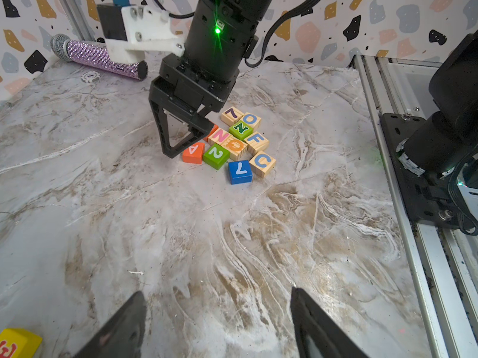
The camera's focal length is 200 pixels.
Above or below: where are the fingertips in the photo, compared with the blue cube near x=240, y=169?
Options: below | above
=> below
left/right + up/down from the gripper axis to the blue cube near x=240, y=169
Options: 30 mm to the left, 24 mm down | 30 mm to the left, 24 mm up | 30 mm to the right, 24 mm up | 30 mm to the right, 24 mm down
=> 30 mm to the right, 24 mm down
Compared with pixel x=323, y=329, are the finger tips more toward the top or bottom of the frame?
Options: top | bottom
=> top
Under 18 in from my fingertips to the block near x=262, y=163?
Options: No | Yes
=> Yes
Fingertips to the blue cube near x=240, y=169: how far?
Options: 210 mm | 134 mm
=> 210 mm
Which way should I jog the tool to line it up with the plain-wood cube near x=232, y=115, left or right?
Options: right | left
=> right
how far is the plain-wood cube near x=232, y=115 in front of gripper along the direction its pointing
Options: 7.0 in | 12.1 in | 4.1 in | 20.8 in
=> 12.1 in
